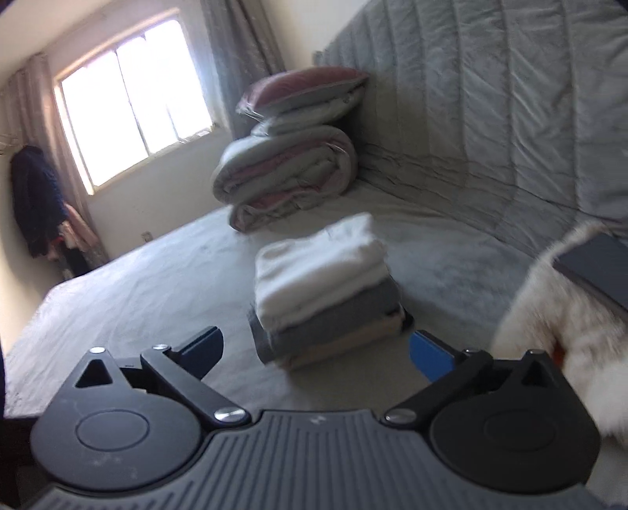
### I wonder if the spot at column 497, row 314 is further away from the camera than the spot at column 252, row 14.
no

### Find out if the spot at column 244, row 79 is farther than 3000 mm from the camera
no

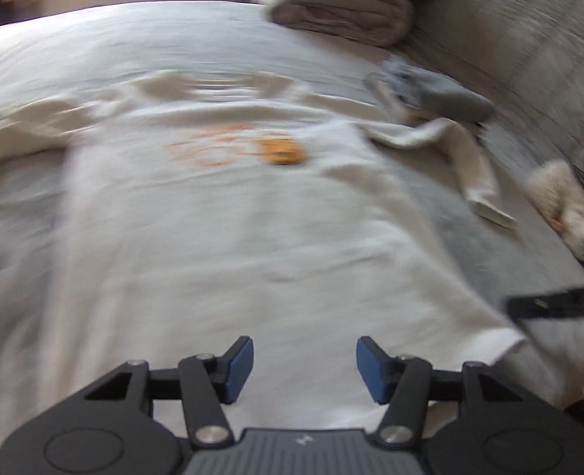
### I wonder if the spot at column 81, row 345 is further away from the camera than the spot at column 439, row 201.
no

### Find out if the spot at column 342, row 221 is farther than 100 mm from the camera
yes

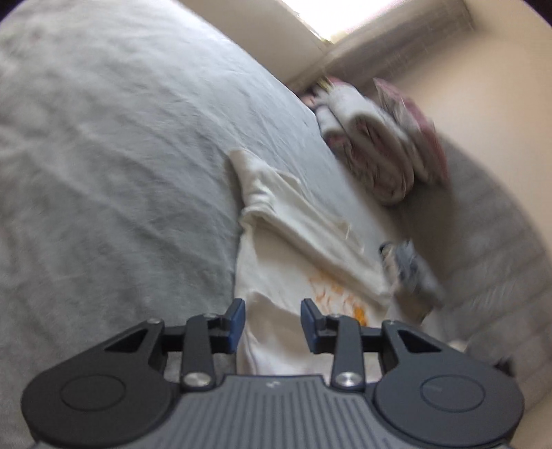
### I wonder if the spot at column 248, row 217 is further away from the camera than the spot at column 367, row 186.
no

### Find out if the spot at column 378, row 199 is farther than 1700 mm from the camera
no

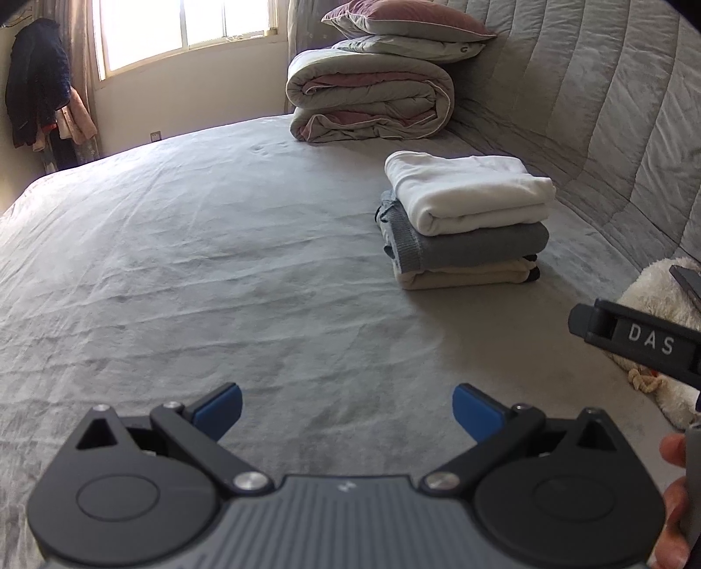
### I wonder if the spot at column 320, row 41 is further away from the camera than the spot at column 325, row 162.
yes

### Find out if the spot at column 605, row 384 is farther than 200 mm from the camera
yes

